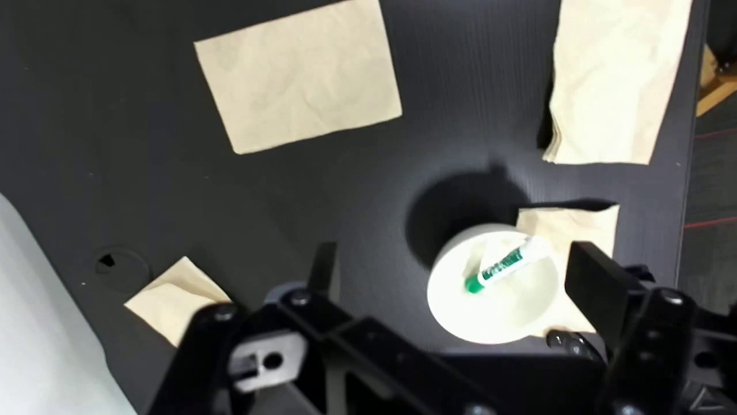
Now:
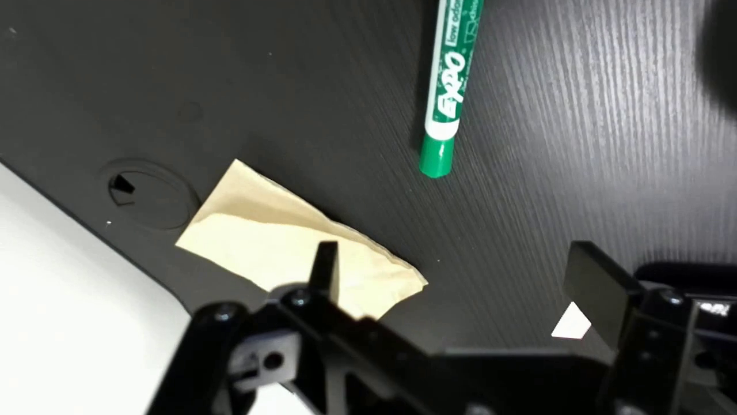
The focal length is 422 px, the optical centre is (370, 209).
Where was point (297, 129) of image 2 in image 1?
[225, 245]
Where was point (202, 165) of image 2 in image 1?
[163, 256]
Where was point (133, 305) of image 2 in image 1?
[65, 352]
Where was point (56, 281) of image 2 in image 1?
[22, 321]
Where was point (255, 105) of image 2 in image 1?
[206, 229]
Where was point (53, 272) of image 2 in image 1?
[24, 314]
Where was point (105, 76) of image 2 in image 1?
[129, 202]
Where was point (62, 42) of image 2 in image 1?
[114, 183]
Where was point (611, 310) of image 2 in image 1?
on the gripper
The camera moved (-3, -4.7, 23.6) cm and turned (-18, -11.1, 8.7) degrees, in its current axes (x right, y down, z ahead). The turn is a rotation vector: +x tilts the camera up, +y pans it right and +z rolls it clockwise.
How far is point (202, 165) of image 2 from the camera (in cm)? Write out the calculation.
Same point in image 1: (163, 256)
Lens distortion: small
Corrected for the turn = (163, 256) rotated by (18, 11.1, -8.7) degrees = (255, 147)
Shift in x = 255 - 202 = 53 px
Pixels from centre = 255 - 370 = -115 px
Depth = (focal length * move right - pixels from centre * move ahead) / shift = (422 * (-3) - (-115) * 23.6) / 53 = (-1266 - (-2714)) / 53 = 1448 / 53 = 27.3 cm
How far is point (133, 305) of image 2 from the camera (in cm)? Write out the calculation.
Same point in image 1: (65, 352)
Lens distortion: small
Corrected for the turn = (65, 352) rotated by (18, 11.1, -8.7) degrees = (201, 239)
Shift in x = 201 - 133 = 68 px
Pixels from centre = 201 - 370 = -169 px
Depth = (focal length * move right - pixels from centre * move ahead) / shift = (422 * (-3) - (-169) * 23.6) / 68 = (-1266 - (-3988.4)) / 68 = 2722.4 / 68 = 40.0 cm
